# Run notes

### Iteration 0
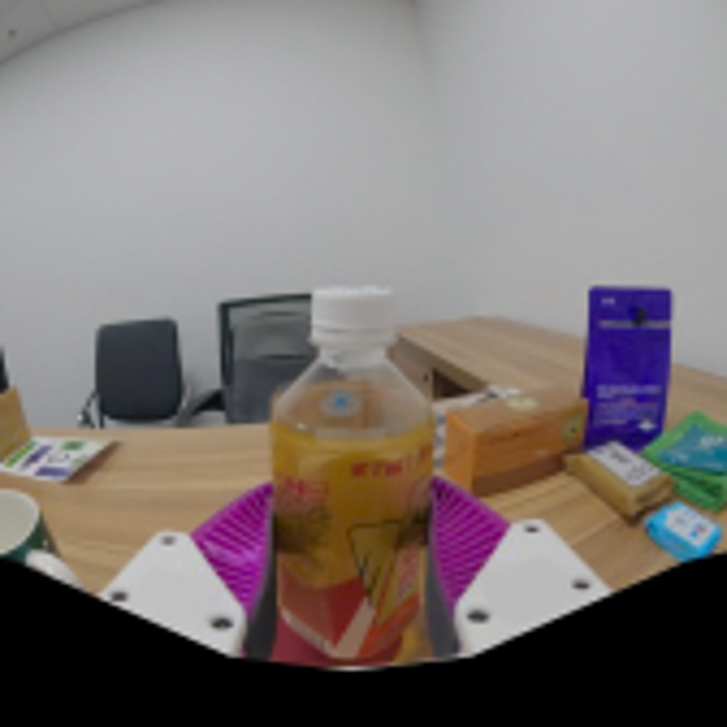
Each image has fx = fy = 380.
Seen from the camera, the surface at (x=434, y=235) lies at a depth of 66 in.
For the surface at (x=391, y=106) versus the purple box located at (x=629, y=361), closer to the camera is the purple box located at (x=629, y=361).

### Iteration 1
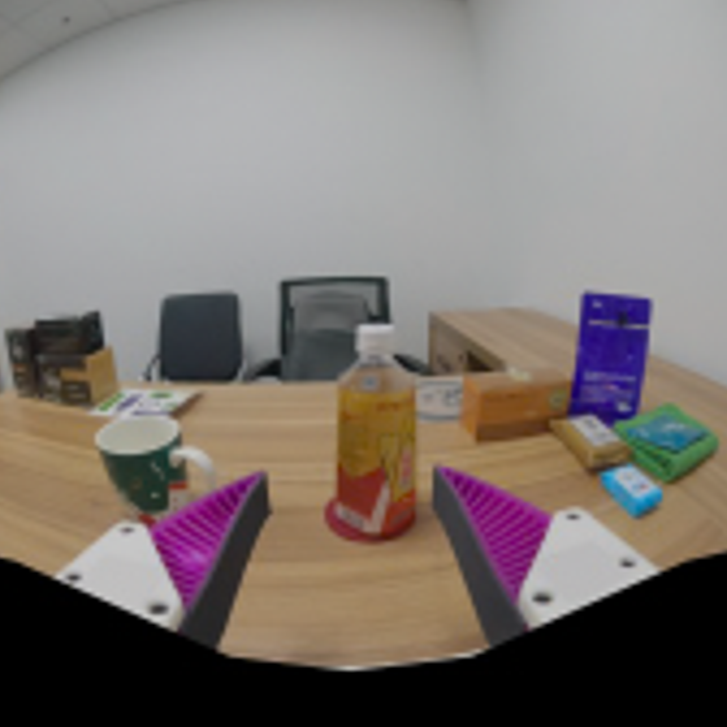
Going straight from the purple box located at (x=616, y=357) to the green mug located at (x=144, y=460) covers 23 in.
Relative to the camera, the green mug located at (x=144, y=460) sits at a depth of 11 in.
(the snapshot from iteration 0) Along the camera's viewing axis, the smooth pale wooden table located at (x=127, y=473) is 16 in out.
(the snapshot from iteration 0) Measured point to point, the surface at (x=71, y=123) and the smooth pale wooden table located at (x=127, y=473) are 70 in apart.
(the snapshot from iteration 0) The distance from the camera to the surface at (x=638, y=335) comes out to 14 in.
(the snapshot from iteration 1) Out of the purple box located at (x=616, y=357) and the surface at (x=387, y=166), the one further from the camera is the surface at (x=387, y=166).
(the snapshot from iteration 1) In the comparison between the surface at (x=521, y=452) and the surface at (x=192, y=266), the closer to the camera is the surface at (x=521, y=452).
